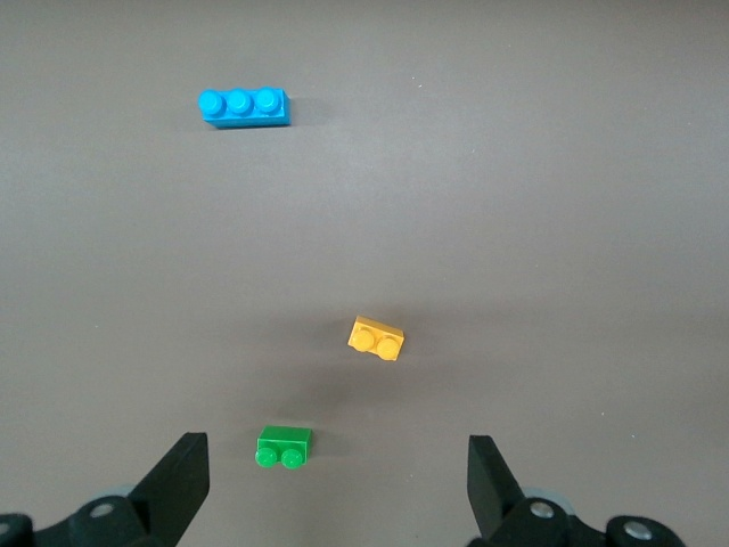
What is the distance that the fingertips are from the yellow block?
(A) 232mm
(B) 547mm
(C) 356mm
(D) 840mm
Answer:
C
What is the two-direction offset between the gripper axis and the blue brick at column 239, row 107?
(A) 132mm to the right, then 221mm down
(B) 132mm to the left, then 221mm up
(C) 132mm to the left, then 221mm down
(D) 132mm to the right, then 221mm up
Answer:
B
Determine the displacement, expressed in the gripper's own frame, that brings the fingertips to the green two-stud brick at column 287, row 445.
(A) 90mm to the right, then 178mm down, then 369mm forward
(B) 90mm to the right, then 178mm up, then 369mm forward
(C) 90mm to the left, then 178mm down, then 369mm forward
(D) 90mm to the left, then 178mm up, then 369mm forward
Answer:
C
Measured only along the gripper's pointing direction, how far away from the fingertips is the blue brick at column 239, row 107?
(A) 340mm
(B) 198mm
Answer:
A
